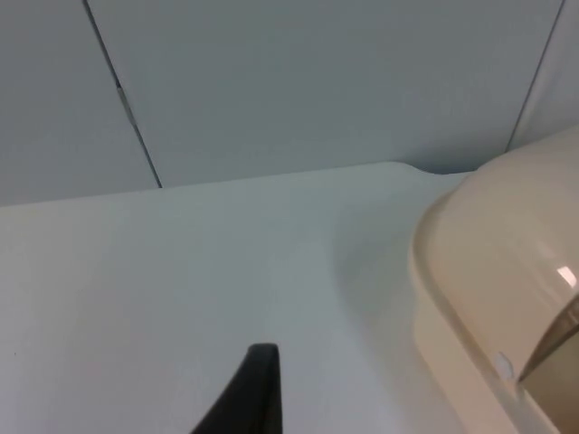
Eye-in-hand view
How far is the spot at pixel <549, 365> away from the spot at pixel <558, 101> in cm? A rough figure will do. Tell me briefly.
Around 34 centimetres, point to point.
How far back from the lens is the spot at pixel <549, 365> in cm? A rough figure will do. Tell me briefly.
It's about 34 centimetres away.
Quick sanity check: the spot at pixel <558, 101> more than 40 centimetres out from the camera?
Yep.
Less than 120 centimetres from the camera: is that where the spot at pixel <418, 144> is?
Yep.
